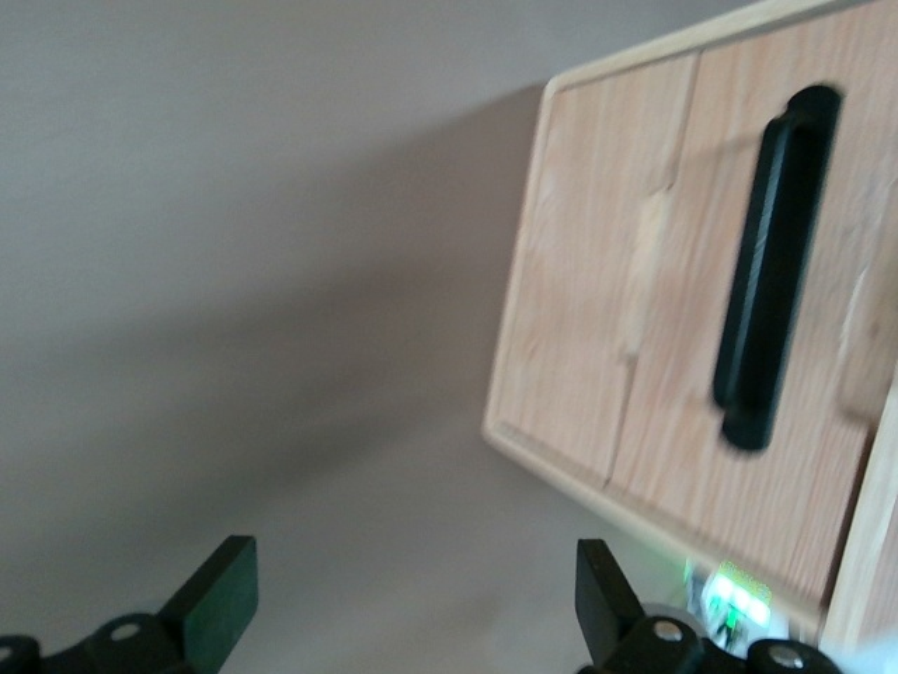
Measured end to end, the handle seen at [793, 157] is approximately 195 mm.
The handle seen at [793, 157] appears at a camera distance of 286 mm.
